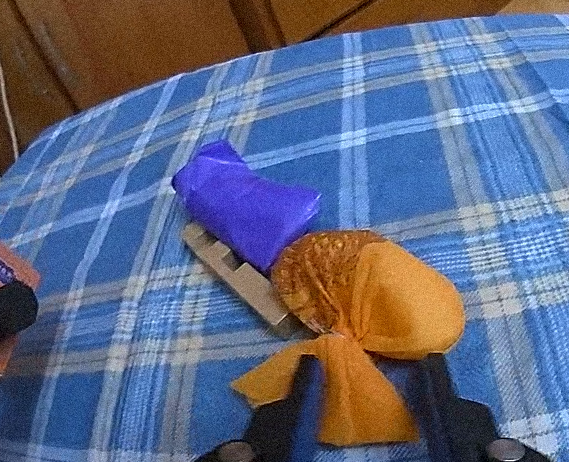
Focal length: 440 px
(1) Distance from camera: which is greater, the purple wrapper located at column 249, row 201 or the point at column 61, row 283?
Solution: point at column 61, row 283
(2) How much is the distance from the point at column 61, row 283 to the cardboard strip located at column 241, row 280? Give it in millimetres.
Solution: 131
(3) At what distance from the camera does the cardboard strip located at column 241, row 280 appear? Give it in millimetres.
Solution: 163
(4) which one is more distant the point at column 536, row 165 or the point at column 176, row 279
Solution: point at column 176, row 279
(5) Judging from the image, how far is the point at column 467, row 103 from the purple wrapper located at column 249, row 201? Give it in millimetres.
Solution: 119
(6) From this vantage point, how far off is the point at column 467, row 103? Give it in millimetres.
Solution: 201
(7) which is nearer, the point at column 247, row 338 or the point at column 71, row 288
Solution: point at column 247, row 338
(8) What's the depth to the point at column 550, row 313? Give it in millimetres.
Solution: 117
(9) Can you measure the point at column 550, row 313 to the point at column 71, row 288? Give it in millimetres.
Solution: 226
